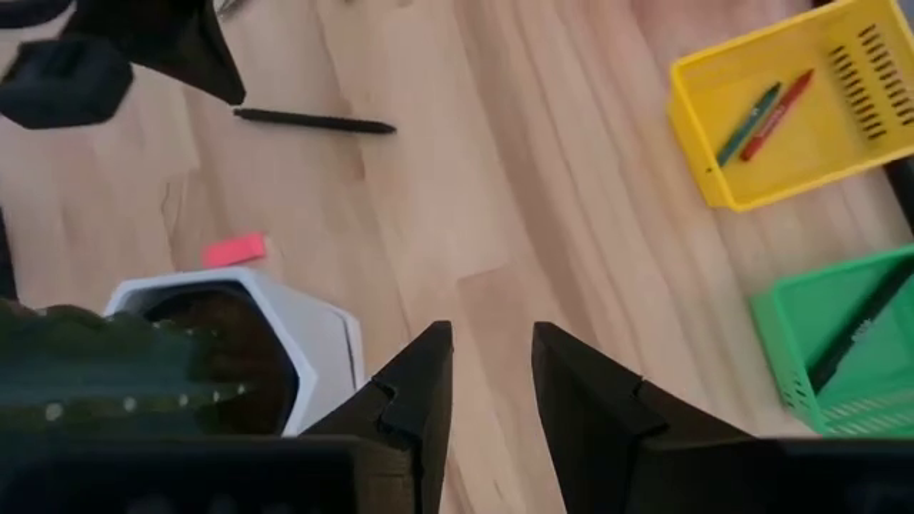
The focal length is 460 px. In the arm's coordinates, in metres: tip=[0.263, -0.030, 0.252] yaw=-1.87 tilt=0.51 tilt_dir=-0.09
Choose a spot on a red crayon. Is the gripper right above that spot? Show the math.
Red crayon: at (797, 86)
Spot straight below the gripper: (506, 330)
Offset right in the image ≈ 0.229 m
Offset up in the image ≈ 0.189 m
Image right, in the arm's axes = (cos(yaw), sin(yaw)) = (cos(-1.87), sin(-1.87)) = (-0.295, -0.956)
Image up, in the arm's axes = (-sin(yaw), cos(yaw)) = (0.956, -0.295)
Move = offset right × image right + offset up × image up = 0.229 × (-0.295, -0.956) + 0.189 × (0.956, -0.295) = (0.113, -0.275) m
Goal = tip + move = (0.263, -0.030) + (0.113, -0.275) = (0.376, -0.305) m
Distance to move = √(0.113² + (-0.275)²) = 0.297 m
Lined up (within 0.02 m)? 0.297 ≥ 0.02, so no
